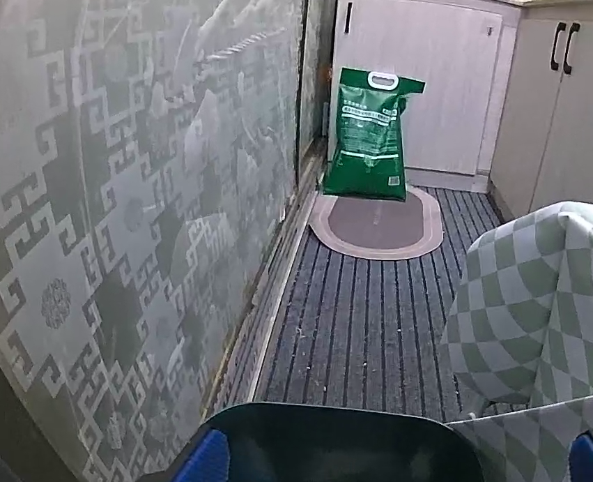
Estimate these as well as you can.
how far between the spot at pixel 488,154 and the spot at pixel 291,469
(A) 2.076 metres
(B) 1.338 metres
(B) 1.338 metres

From the camera, how far is the spot at pixel 488,154?
(A) 2.196 metres
(B) 1.380 metres
(B) 1.380 metres

From this vantage point, how far off is the spot at pixel 111,419?
(A) 2.147 metres
(B) 0.280 metres
(C) 0.552 metres
(D) 1.088 metres
(B) 0.280 metres

For this image, determine the depth of the spot at pixel 291,469.
(A) 0.344 metres
(B) 1.785 metres
(C) 0.595 metres
(D) 1.031 metres
(A) 0.344 metres

Depth to the spot at pixel 95,480, please.
(A) 2.061 metres
(B) 0.499 metres
(C) 1.014 metres
(D) 0.246 metres
(D) 0.246 metres

